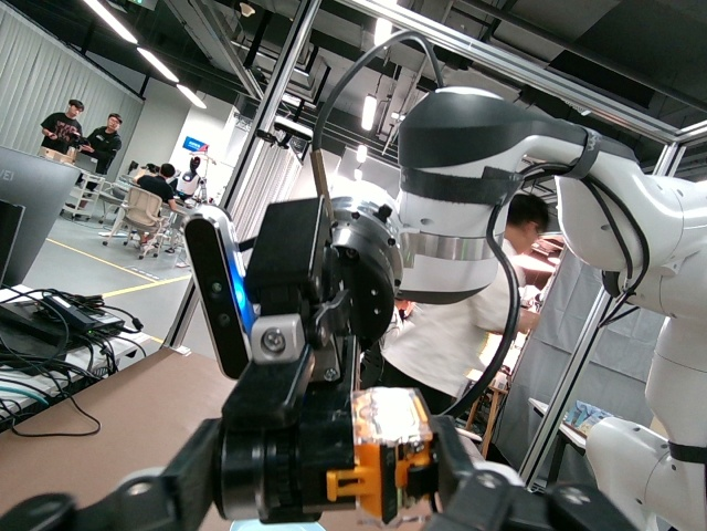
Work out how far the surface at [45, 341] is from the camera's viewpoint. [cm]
98.9 cm

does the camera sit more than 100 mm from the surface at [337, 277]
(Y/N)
Y

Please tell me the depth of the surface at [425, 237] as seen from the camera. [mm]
385 mm

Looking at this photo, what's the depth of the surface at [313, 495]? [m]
0.125 m

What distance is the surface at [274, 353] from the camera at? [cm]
15.6 cm

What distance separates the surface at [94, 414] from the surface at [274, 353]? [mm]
878 mm

